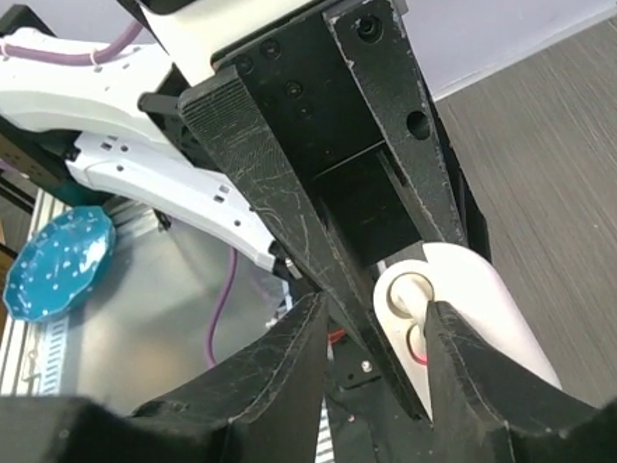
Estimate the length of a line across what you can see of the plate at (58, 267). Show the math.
Actual size ~ 19.6 cm
Opposite edges: (10, 312), (110, 221)
Size in the image = sqrt((110 - 10)**2 + (312 - 221)**2) = 135 px
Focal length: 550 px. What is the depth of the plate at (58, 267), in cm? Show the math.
Distance from the camera = focal length * actual size / size in the image = 550 * 19.6 / 135 = 79.9 cm
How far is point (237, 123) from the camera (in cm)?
16.7
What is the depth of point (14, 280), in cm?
82.1
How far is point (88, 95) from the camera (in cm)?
34.2
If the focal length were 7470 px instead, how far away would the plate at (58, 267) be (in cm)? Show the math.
Distance from the camera = focal length * actual size / size in the image = 7470 * 19.6 / 135 = 1084.5 cm
